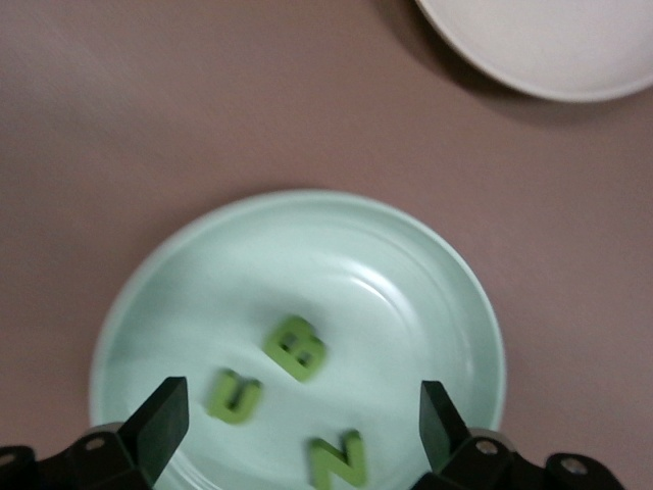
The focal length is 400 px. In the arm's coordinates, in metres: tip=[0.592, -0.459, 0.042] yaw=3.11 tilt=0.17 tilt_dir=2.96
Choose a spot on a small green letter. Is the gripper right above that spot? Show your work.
Small green letter: at (293, 347)
Going straight down, the gripper lands at: (297, 366)
Error right in the picture ~ -0.001 m
Error up in the picture ~ 0.010 m
Picture right, in the arm's axes = (cos(yaw), sin(yaw)) = (cos(3.11), sin(3.11)) = (-1.000, 0.032)
Picture up, in the arm's axes = (-sin(yaw), cos(yaw)) = (-0.032, -1.000)
Move = error right * picture right + error up * picture up = -0.001 * (-1.000, 0.032) + 0.010 * (-0.032, -1.000) = (0.001, -0.010) m
Goal = tip + move = (0.592, -0.459) + (0.001, -0.010) = (0.593, -0.469) m
Distance to move = sqrt(0.001**2 + (-0.010)**2) = 0.010 m
Lined up (within 0.02 m)? 0.010 < 0.02, so yes
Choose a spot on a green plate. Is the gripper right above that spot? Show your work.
Green plate: at (398, 310)
Going straight down, the gripper lands at: (297, 366)
Error right in the picture ~ 0.055 m
Error up in the picture ~ 0.024 m
Picture right, in the arm's axes = (cos(yaw), sin(yaw)) = (cos(3.11), sin(3.11)) = (-1.000, 0.032)
Picture up, in the arm's axes = (-sin(yaw), cos(yaw)) = (-0.032, -1.000)
Move = error right * picture right + error up * picture up = 0.055 * (-1.000, 0.032) + 0.024 * (-0.032, -1.000) = (-0.056, -0.022) m
Goal = tip + move = (0.592, -0.459) + (-0.056, -0.022) = (0.536, -0.481) m
Distance to move = sqrt((-0.056)**2 + (-0.022)**2) = 0.060 m
Lined up (within 0.02 m)? 0.060 >= 0.02, so no
